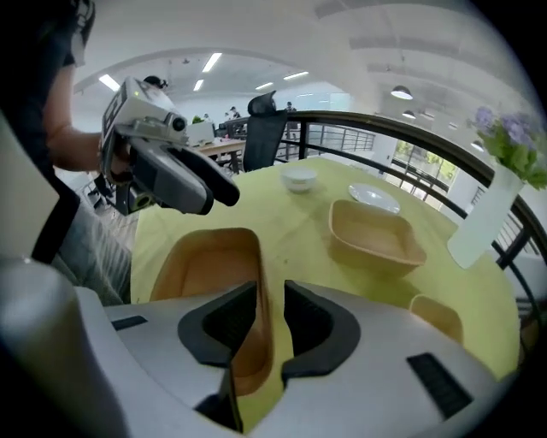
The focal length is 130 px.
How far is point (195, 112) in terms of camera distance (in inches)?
120.89

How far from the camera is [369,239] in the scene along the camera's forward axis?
0.645 ft

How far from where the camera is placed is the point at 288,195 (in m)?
0.320

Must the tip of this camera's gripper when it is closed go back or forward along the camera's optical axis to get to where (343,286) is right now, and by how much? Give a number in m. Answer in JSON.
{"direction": "forward", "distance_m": 0.039}

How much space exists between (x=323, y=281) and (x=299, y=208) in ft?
0.529

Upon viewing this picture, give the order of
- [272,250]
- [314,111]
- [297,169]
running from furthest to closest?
[314,111]
[297,169]
[272,250]

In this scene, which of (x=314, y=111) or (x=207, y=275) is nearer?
(x=207, y=275)

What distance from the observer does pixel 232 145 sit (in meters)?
1.161

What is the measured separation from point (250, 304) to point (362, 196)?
1.198ft

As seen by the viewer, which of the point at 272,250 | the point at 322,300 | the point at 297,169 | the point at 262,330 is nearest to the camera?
the point at 322,300

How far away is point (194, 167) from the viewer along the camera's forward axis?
0.135 meters

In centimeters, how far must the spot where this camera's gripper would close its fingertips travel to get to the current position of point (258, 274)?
5.2

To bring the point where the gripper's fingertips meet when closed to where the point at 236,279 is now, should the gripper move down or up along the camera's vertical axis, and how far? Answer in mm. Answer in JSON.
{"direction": "down", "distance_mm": 27}

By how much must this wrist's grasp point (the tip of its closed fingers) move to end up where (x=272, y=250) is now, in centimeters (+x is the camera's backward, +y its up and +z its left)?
(-8.8, 0.0, -0.7)

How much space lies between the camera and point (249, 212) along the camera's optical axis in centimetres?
26.8

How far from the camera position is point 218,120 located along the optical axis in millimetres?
3539

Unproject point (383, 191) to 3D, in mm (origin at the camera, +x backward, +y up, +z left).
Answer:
(-346, 81, -368)

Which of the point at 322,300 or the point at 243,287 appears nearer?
the point at 322,300

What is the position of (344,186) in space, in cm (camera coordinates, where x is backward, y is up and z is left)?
(-35.9, 8.8, -21.9)

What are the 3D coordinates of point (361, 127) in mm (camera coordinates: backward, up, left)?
(-511, 455, -464)

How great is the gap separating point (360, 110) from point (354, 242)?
18.844 feet

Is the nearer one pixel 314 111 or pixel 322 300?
pixel 322 300

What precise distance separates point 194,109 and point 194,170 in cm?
498.0

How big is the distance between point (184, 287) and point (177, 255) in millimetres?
44

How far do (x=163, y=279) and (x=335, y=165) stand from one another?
64.9cm

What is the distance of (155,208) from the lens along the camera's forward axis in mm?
291

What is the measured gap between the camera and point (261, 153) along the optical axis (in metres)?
0.905
